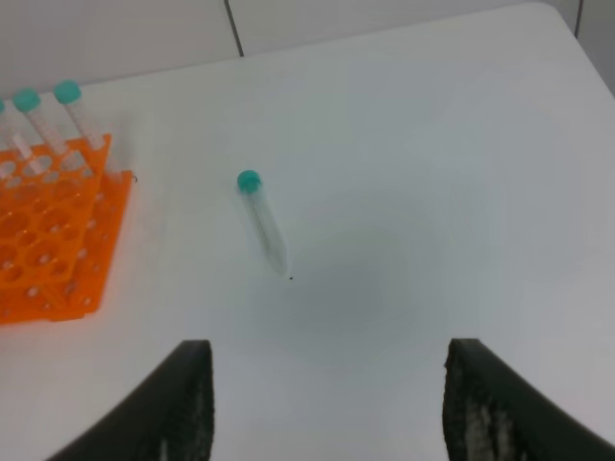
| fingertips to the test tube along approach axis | 37.7 cm |
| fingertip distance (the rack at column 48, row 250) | 40.9 cm |
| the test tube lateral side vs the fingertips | left |
